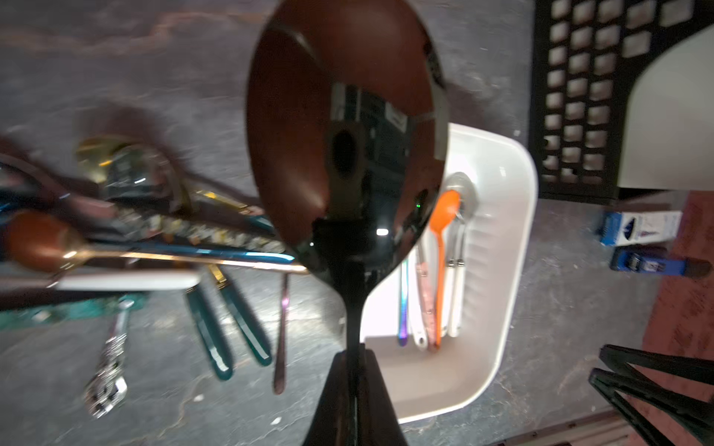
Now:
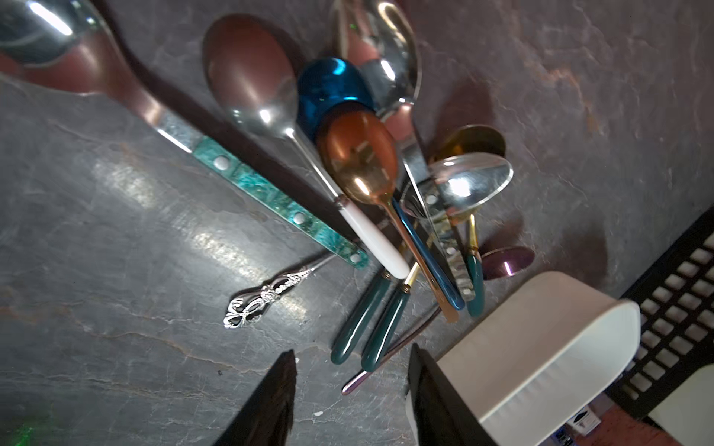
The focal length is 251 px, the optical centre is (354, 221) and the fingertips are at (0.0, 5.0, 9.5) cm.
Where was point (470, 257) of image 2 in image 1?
[249, 217]
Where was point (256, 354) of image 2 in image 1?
[155, 416]
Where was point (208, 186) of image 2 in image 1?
out of view
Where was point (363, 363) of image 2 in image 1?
[259, 362]
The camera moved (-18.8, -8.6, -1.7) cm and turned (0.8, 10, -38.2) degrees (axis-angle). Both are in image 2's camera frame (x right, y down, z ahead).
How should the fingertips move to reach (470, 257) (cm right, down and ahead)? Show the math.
In image 1: (249, 217)
Lens distortion: small
With the camera's turn undone = (249, 217) rotated by (-0.8, -10, 38.2) degrees = (224, 136)
Parallax in x = 224 - 470 = -246 px
Pixels from centre = 224 - 354 = -130 px
Depth = (focal length × move right - pixels from centre × move ahead) / parallax = (251 × (-18.8) - (-130) × (-1.7)) / (-246) = (-4718.8 - 221) / (-246) = -4939.8 / (-246) = 20.1 cm
Right of the camera ≈ 9.3 cm
Down from the camera ≈ 2.7 cm
From the fingertips = (right, down, depth) - fingertips = (9.3, 2.7, 20.1) - (0.0, 5.0, 9.5) = (9.3, -2.3, 10.6) cm
Between the fingers? no
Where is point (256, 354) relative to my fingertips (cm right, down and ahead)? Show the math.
In image 1: (155, 416)
Lens distortion: small
With the camera's turn undone = (155, 416) rotated by (-0.8, -10, 38.2) degrees = (-36, 246)
Parallax in x = -36 - 256 = -292 px
Pixels from centre = -36 - 354 = -390 px
Depth = (focal length × move right - pixels from centre × move ahead) / parallax = (251 × (-18.8) - (-390) × (-1.7)) / (-292) = (-4718.8 - 663) / (-292) = -5381.8 / (-292) = 18.4 cm
Right of the camera ≈ -7.3 cm
Down from the camera ≈ 9.1 cm
From the fingertips = (right, down, depth) - fingertips = (-7.3, 9.1, 18.4) - (0.0, 5.0, 9.5) = (-7.3, 4.1, 8.9) cm
Between the fingers? no
